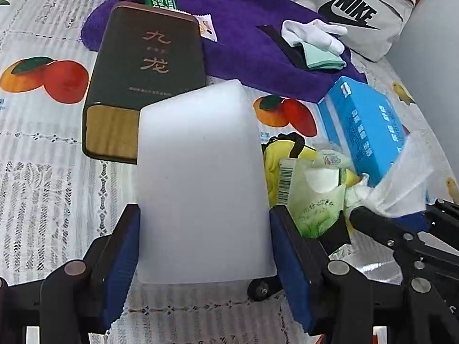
Would the white foam block go between two walls 0.022 m apart?
no
How far does the blue tissue pack lie from the point of view of this shot?
About 0.283 m from the camera.
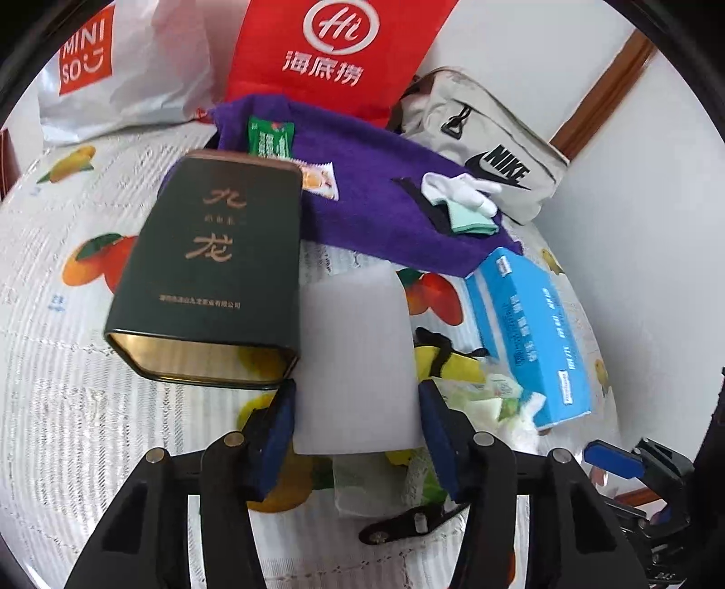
How far does the white foam block lie from the point of view of this shot?
About 0.104 m from the camera.
